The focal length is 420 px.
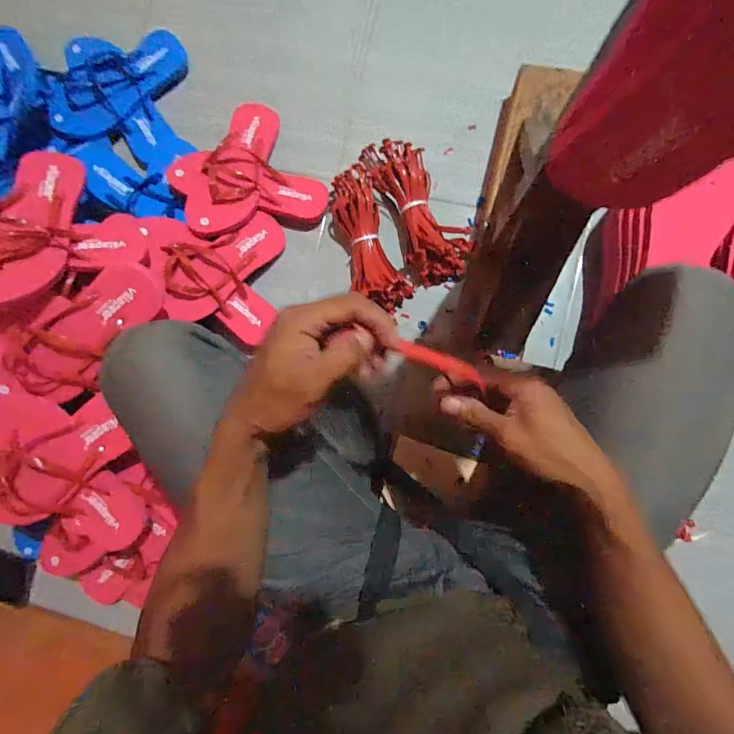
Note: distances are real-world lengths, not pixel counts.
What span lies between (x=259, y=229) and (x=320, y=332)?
0.466 meters

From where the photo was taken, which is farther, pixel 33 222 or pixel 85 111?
pixel 85 111

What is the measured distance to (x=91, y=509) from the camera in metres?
0.539

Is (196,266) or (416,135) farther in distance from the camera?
(416,135)

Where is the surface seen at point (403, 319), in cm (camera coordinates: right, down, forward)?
(5.7, -7.4, 65.4)

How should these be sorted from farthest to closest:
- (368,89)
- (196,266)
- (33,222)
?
1. (368,89)
2. (196,266)
3. (33,222)

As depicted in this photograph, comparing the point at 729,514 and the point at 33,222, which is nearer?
the point at 33,222

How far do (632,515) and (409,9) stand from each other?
2.335ft

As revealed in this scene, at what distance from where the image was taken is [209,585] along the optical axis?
275 mm

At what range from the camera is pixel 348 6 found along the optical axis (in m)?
0.613

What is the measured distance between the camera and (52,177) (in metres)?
0.541

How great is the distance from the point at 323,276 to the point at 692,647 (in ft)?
2.074

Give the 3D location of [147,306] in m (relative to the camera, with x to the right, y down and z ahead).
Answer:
(-0.285, -0.079, 0.547)

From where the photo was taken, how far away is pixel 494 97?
0.645m

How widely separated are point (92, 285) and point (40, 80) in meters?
0.438

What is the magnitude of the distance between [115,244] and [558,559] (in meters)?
0.621

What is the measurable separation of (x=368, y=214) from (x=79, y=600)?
2.668ft

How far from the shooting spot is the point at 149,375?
0.331 m

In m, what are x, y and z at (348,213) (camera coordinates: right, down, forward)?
(-0.027, -0.226, 0.618)

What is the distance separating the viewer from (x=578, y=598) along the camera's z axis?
0.353m

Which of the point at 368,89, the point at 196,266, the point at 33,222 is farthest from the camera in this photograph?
the point at 368,89

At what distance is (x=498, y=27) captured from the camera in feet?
1.992

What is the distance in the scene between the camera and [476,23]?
2.004 ft
